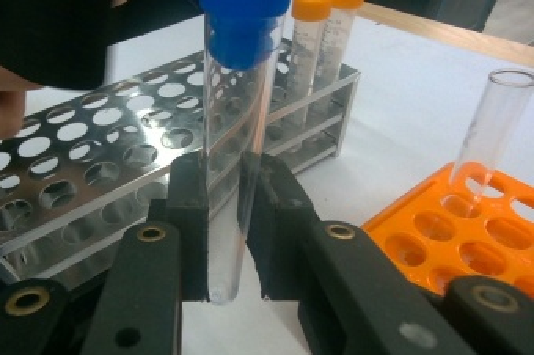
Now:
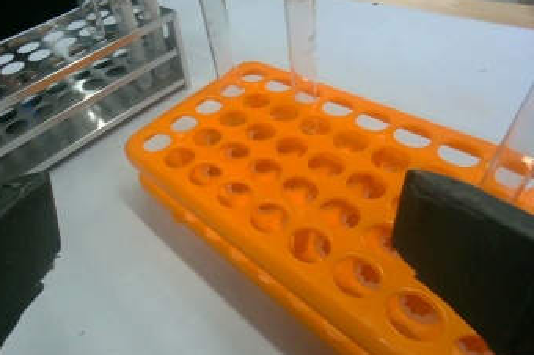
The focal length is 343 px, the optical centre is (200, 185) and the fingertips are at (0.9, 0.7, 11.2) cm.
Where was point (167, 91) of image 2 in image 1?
[315, 160]
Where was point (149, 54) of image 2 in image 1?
[310, 115]
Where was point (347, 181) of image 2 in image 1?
out of view
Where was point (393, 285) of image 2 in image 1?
out of view
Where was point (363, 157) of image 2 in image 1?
out of view
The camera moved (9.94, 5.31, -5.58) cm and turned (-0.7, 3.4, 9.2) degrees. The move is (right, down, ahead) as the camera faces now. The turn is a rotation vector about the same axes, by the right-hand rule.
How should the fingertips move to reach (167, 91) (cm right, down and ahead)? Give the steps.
Same point in image 1: (315, 160)
Lens distortion: small
Corrected for the turn = (315, 160) rotated by (0.7, -3.4, -9.2) degrees = (287, 140)
Disparity in x = 287 - 167 = 120 px
Pixels from centre = 287 - 200 = 87 px
Depth = (focal length · move right - pixels from centre · move ahead) / disparity = (343 · 9.94 - 87 · (-5.58)) / 120 = (3409.42 - (-485.46)) / 120 = 3894.88 / 120 = 32.5 cm
Right of the camera = (x - centre x) · depth / focal length = (167 - 200) · 32.5 / 343 = -3.1 cm
Down from the camera = (y - centre y) · depth / focal length = (91 - 185) · 32.5 / 343 = -8.9 cm
Offset = (right, down, depth) - fingertips = (-3.1, -8.9, 32.5) - (0.9, 0.7, 11.2) = (-4.0, -9.6, 21.3) cm
Between the fingers? no
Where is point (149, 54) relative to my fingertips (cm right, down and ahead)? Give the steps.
Same point in image 1: (310, 115)
Lens distortion: small
Corrected for the turn = (310, 115) rotated by (0.7, -3.4, -9.2) degrees = (276, 97)
Disparity in x = 276 - 149 = 127 px
Pixels from centre = 276 - 200 = 76 px
Depth = (focal length · move right - pixels from centre · move ahead) / disparity = (343 · 9.94 - 76 · (-5.58)) / 127 = (3409.42 - (-424.08)) / 127 = 3833.5 / 127 = 30.2 cm
Right of the camera = (x - centre x) · depth / focal length = (149 - 200) · 30.2 / 343 = -4.5 cm
Down from the camera = (y - centre y) · depth / focal length = (54 - 185) · 30.2 / 343 = -11.5 cm
Offset = (right, down, depth) - fingertips = (-4.5, -11.5, 30.2) - (0.9, 0.7, 11.2) = (-5.4, -12.2, 19.0) cm
Between the fingers? no
